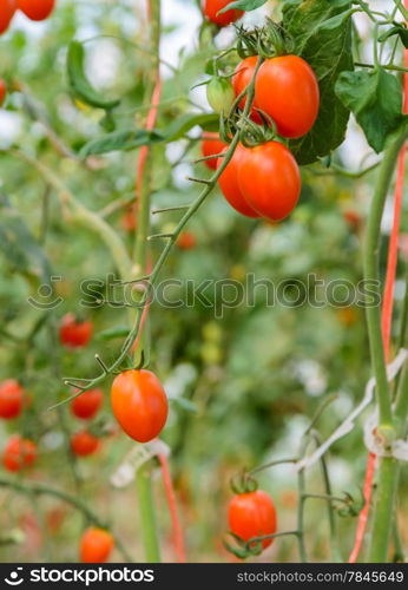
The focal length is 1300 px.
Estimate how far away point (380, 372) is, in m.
0.76
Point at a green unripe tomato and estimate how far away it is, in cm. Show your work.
Position in the image: (219, 94)
Endpoints: (217, 78), (223, 113)
Size in pixels = √((223 − 217)² + (113 − 78)²) = 36 px
True size ≈ 1.9 cm
Distance = focal length × true size / size in pixels = 1300 × 1.9 / 36 = 68.6 cm
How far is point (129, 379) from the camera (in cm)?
67.5
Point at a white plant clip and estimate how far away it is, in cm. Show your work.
Position in the image: (137, 461)
Endpoints: (111, 483), (162, 440)
Size in pixels = √((162 − 111)² + (483 − 440)²) = 67 px
True size ≈ 4.5 cm
Distance = focal length × true size / size in pixels = 1300 × 4.5 / 67 = 87.3 cm
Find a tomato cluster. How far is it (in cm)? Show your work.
Position in the image: (270, 158)
Endpoints: (250, 216), (287, 56)
Size in pixels = √((287 − 250)² + (216 − 56)²) = 164 px
True size ≈ 8.1 cm
Distance = focal length × true size / size in pixels = 1300 × 8.1 / 164 = 64.2 cm
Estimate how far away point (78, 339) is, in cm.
115.2
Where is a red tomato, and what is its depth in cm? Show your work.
Position in the image: (288, 94)
Endpoints: (277, 57), (301, 136)
Size in pixels = √((301 − 277)² + (136 − 57)²) = 83 px
True size ≈ 4.1 cm
Distance = focal length × true size / size in pixels = 1300 × 4.1 / 83 = 64.2 cm
